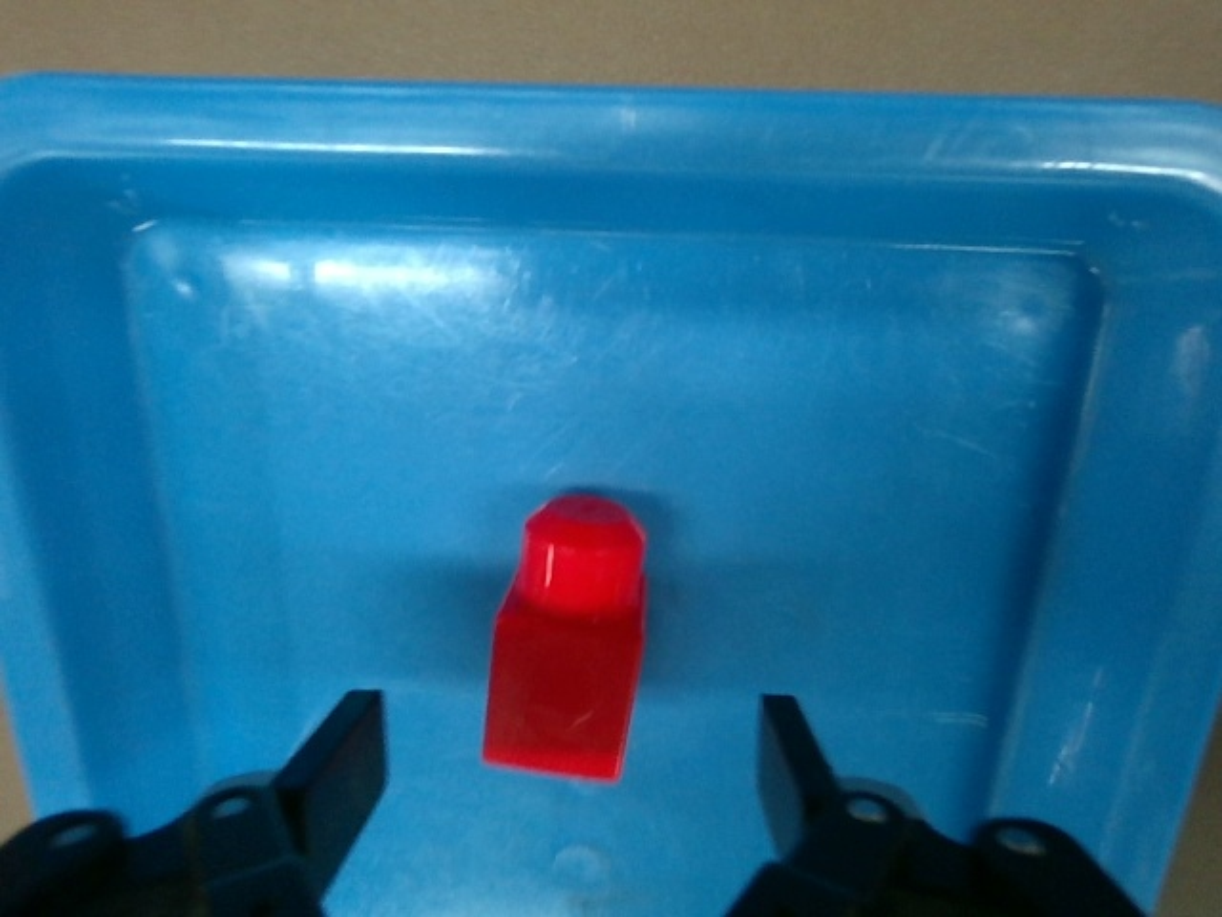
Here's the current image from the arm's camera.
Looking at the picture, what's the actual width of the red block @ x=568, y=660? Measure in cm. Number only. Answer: 3
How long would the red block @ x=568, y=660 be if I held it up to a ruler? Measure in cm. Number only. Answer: 6
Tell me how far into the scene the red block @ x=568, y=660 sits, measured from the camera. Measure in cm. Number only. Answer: 15
